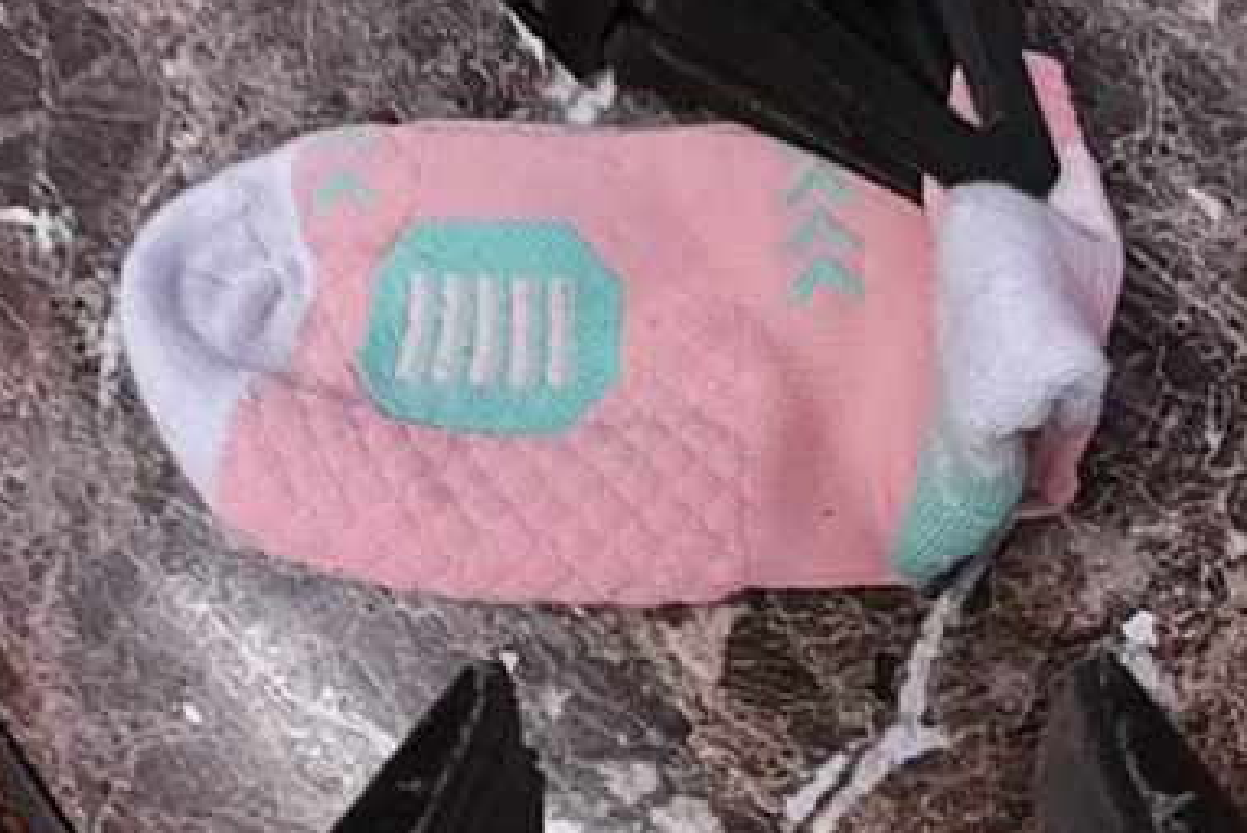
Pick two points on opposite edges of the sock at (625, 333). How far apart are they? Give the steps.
Real size ≈ 9.0 cm
Endpoints: (605, 133), (652, 601)
Size in the image = sqrt((652 - 605)^2 + (601 - 133)^2) = 470 px
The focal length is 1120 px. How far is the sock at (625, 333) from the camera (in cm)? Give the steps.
Distance = focal length * real size / size in the image = 1120 * 9.0 / 470 = 21.4 cm
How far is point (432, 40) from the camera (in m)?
0.253
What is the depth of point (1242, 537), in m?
0.194
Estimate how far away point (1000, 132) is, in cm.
19.2
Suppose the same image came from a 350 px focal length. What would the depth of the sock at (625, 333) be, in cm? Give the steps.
Distance = focal length * real size / size in the image = 350 * 9.0 / 470 = 6.7 cm
